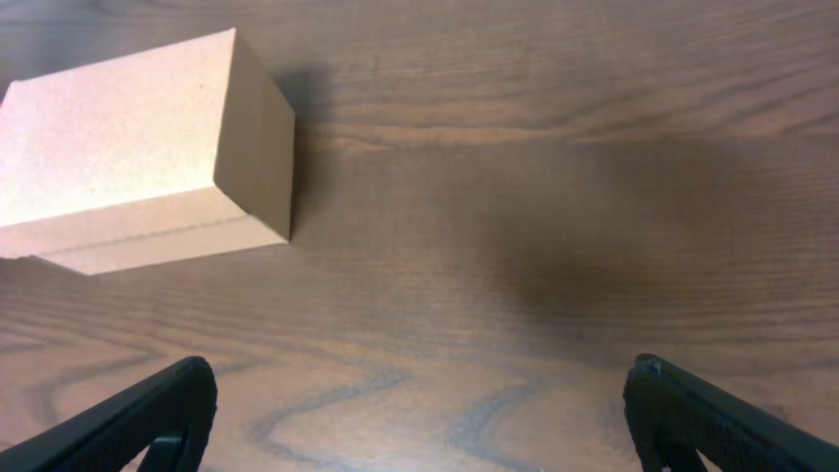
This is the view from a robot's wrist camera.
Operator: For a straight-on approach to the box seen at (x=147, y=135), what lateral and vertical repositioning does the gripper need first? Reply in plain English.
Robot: Correction is 17.8 cm to the left and 1.5 cm up.
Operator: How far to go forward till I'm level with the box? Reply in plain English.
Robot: 20.6 cm or so.
